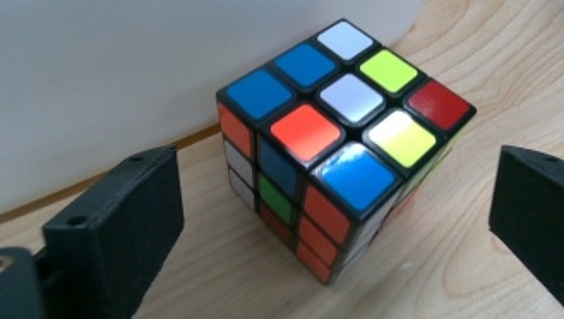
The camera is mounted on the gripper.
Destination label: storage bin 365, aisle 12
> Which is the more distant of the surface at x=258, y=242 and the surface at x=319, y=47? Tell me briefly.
I'd go with the surface at x=258, y=242.
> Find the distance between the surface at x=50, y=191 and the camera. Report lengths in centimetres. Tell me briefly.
The surface at x=50, y=191 sits about 13.4 cm away.
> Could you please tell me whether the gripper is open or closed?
It is open.
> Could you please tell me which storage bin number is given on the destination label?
The label gives storage bin 365.
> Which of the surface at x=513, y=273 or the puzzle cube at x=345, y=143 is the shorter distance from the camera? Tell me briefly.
I'd say the puzzle cube at x=345, y=143.
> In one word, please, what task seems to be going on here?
Grasping
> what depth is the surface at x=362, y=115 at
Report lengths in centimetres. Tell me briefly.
Roughly 10.3 cm from the viewpoint.
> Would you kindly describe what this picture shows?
A scrambled puzzle cube with colourful squares sits on a light wood-grain surface between two black gripper fingers, with a plain pale surface behind it.
